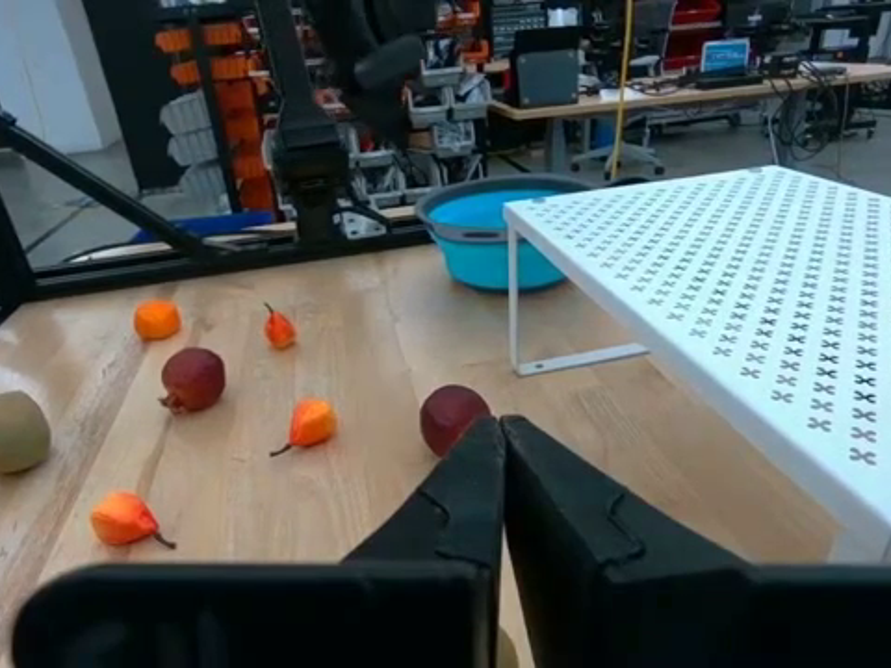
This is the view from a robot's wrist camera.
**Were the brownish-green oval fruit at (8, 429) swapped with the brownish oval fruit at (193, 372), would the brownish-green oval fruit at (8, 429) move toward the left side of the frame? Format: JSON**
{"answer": "no"}

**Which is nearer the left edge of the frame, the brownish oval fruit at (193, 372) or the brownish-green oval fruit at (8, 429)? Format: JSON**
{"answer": "the brownish-green oval fruit"}

